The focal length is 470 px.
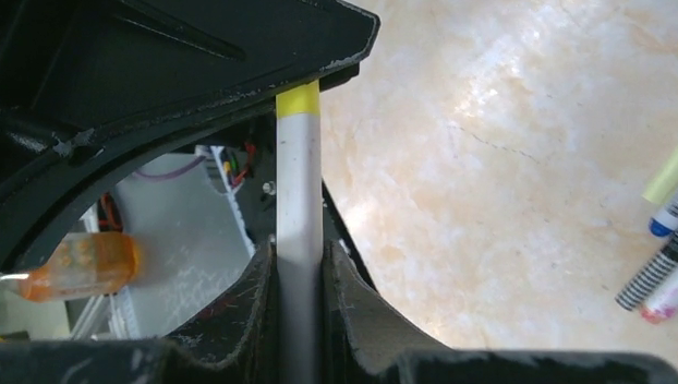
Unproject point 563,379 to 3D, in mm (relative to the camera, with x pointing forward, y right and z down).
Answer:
(34, 16, 13)

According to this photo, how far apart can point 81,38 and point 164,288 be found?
59.4 cm

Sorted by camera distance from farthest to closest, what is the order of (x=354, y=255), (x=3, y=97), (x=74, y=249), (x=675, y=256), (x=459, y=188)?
(x=74, y=249)
(x=354, y=255)
(x=459, y=188)
(x=675, y=256)
(x=3, y=97)

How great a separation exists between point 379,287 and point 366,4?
0.754 feet

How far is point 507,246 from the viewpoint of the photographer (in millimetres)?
305

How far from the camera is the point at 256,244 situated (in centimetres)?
48.6

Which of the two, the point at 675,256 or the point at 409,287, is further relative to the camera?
the point at 409,287

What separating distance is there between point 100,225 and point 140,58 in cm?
74.5

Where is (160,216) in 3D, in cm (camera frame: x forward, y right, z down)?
(65.9, -25.4, 3.5)

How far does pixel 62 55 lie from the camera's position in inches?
4.51

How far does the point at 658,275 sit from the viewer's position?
0.24 meters

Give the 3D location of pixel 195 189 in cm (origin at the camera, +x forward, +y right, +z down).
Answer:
(58.3, -18.0, -0.3)

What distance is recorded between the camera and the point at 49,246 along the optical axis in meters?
0.13

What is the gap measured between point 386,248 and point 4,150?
29.7cm

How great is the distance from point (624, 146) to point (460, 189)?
0.10m

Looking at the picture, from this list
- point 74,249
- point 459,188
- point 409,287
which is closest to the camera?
point 459,188

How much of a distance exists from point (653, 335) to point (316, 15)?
0.796ft

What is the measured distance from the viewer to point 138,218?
71.3cm

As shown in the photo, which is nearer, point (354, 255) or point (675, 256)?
point (675, 256)

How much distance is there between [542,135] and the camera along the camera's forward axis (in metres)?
0.29

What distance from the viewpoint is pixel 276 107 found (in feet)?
0.44

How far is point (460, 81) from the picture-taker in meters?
0.33
